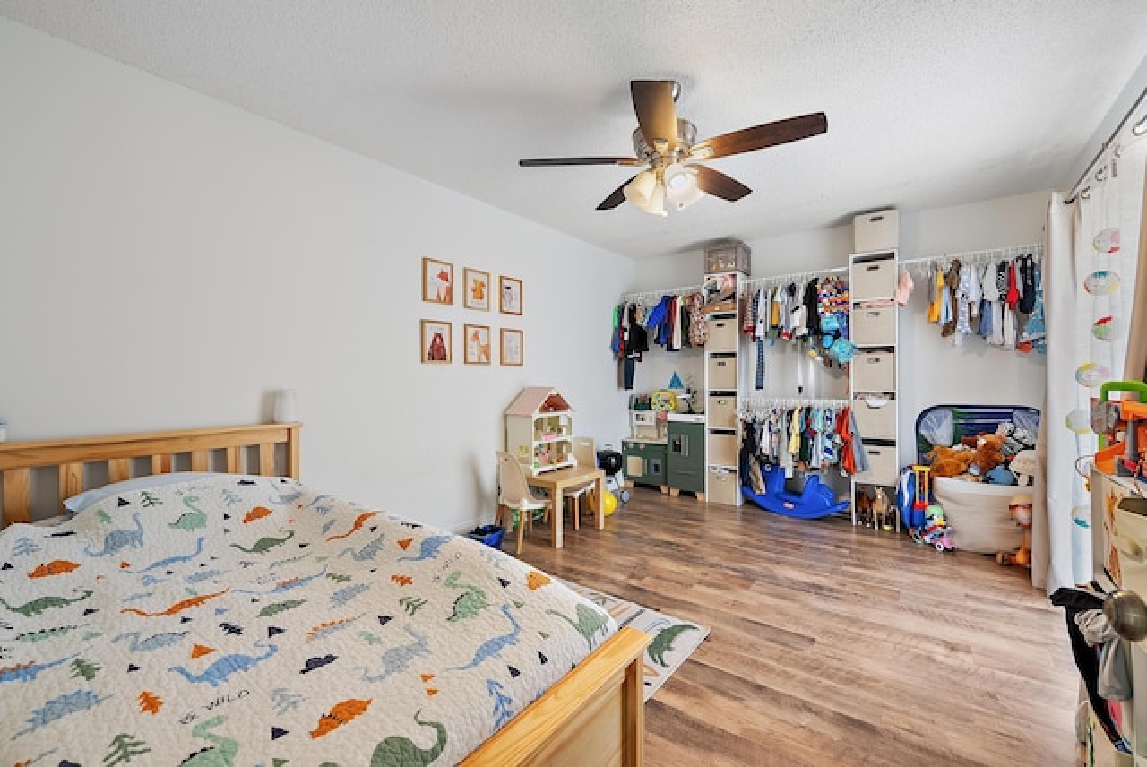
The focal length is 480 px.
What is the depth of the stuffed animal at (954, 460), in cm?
347.3
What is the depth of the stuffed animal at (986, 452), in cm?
337.1
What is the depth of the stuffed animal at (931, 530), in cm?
330.7
